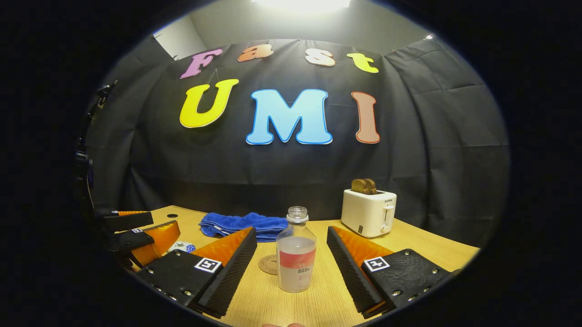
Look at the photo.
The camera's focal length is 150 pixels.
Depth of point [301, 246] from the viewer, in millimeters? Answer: Roughly 158mm.
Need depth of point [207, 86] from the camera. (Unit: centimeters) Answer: Roughly 58.9cm from the viewpoint.
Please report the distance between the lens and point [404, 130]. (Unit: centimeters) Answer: Estimated at 58.5cm.
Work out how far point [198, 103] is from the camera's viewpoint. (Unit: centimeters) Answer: 58.3cm, roughly.
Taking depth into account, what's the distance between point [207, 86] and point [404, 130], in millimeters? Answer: roughly 1107mm
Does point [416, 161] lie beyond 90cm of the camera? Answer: no
